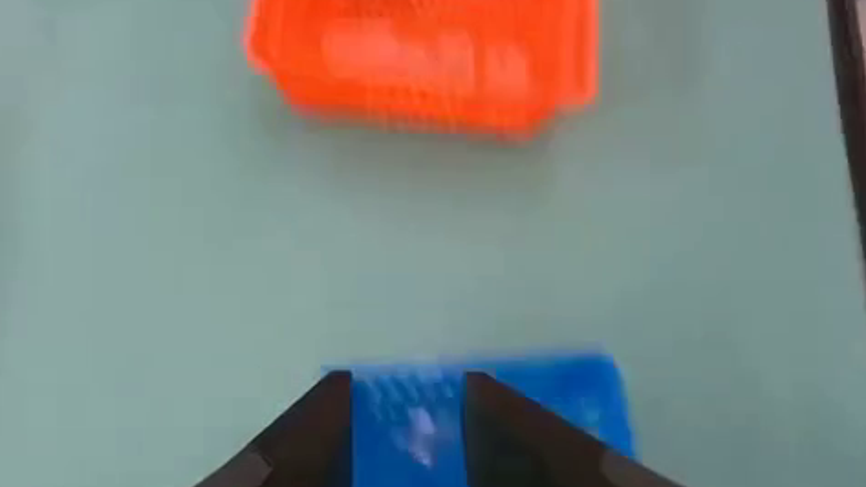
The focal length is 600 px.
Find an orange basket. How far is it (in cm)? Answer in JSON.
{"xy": [442, 43], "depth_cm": 31.1}
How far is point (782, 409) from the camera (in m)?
0.264
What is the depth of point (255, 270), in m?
0.279
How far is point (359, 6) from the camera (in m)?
0.316
